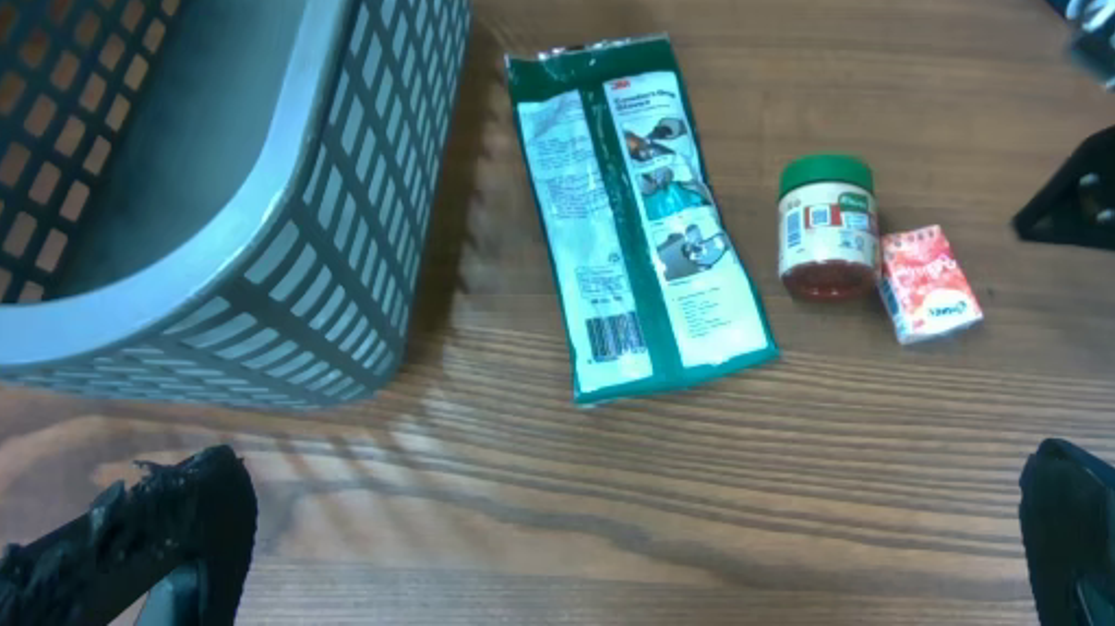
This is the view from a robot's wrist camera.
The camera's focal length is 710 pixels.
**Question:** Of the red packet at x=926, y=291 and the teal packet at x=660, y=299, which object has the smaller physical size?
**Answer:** the red packet

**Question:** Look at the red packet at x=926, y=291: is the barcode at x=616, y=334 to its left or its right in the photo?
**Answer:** left

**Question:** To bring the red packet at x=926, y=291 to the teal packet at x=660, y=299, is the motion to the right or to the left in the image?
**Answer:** left

